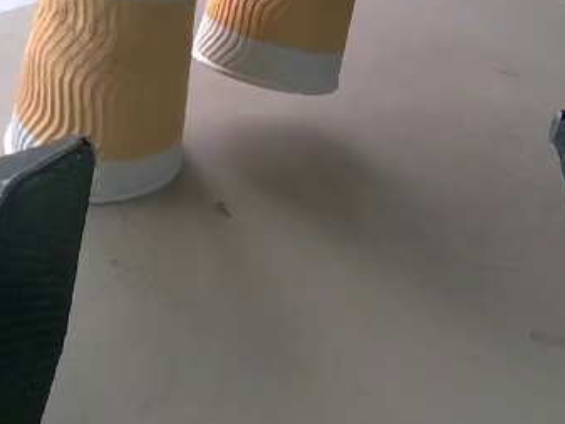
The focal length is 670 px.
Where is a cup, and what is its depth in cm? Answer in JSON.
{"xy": [106, 64], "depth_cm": 22.2}
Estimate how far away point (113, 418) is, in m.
0.170
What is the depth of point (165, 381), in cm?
18.3
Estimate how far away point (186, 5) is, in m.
0.236
